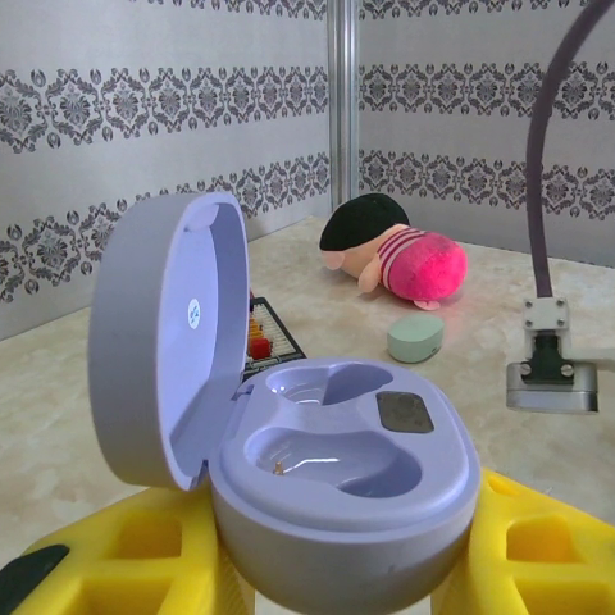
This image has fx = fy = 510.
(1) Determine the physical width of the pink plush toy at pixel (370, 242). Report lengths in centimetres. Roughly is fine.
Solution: 8 centimetres
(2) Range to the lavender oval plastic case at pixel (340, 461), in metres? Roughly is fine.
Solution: 0.08 metres
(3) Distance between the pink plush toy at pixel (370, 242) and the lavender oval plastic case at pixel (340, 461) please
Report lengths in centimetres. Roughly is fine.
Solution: 50 centimetres
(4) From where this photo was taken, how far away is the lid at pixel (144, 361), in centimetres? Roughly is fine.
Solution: 6 centimetres
